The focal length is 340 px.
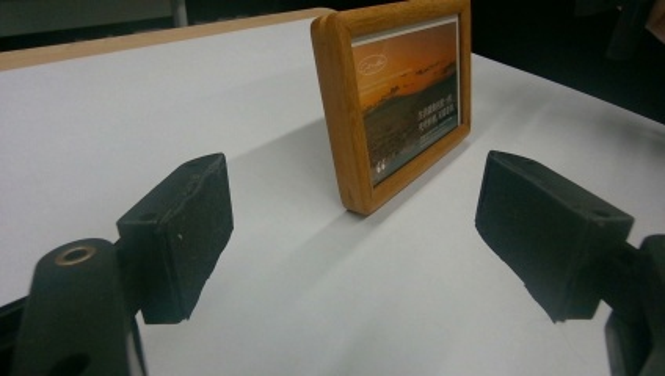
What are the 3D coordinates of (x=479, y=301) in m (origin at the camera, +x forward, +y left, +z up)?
(0.190, -0.083, -0.064)

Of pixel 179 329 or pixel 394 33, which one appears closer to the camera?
pixel 179 329

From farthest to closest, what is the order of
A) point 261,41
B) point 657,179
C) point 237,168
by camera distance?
point 261,41 → point 657,179 → point 237,168

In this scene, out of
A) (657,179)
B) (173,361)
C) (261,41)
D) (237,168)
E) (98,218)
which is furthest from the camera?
(261,41)

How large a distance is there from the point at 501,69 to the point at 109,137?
54.0 cm

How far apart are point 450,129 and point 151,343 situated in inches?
10.18

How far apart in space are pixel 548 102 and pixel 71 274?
532 mm

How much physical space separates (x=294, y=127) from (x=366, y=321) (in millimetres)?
181

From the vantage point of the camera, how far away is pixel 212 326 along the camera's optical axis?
156 millimetres

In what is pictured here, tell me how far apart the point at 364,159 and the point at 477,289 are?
101 millimetres

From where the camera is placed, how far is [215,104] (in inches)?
12.07

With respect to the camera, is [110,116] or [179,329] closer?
[179,329]

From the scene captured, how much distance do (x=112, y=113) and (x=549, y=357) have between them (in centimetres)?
33.8

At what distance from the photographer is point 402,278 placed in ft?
0.639

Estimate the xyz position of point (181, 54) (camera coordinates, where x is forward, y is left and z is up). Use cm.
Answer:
(38.1, 16.9, 15.1)

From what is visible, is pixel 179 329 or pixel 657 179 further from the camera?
pixel 657 179

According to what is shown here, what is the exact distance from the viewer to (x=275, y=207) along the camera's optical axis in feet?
0.726

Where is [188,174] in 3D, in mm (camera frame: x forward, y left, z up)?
(87, 36, 3)

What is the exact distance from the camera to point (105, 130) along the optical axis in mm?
253

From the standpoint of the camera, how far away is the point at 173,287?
0.073 m

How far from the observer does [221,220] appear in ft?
0.315

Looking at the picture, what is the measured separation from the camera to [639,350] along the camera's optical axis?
0.064 metres

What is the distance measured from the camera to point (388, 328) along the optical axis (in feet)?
0.556
